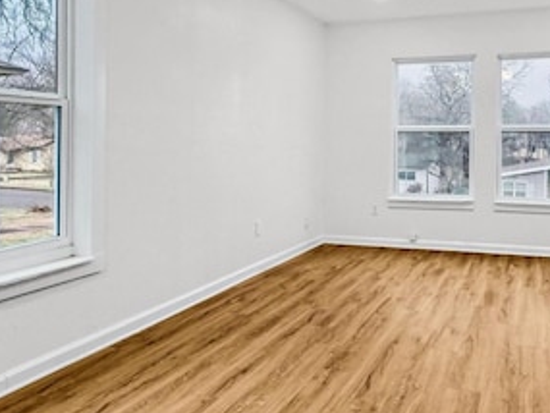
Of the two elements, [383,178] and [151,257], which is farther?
[383,178]

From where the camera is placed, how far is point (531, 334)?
3037mm

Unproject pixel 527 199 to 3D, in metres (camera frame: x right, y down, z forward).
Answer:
(2.69, -0.07, 5.14)

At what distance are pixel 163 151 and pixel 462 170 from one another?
339 centimetres

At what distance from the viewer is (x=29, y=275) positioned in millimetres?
2784

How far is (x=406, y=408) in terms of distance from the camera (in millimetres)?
2313

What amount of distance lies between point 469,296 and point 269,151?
2.21m

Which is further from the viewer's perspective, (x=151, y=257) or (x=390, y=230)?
(x=390, y=230)

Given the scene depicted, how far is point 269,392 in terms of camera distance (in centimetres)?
255

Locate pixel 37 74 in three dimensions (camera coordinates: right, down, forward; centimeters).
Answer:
(-122, -72, 291)

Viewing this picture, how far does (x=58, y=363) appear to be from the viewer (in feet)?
9.75

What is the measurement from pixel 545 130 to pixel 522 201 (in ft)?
2.61

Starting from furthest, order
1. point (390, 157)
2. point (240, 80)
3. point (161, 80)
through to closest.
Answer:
point (390, 157), point (240, 80), point (161, 80)

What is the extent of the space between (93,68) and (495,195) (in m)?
4.09

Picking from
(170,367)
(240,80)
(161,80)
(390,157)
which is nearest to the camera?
(170,367)

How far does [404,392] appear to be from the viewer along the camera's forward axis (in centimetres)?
245

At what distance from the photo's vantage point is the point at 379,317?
11.5 feet

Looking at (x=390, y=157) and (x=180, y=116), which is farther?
(x=390, y=157)

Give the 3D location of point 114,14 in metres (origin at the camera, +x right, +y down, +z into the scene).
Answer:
(-0.91, -1.14, 3.11)

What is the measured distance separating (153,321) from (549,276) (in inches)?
127

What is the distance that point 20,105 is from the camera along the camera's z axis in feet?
9.28

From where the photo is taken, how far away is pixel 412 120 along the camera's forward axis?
5.71 meters

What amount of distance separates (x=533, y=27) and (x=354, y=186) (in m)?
2.61
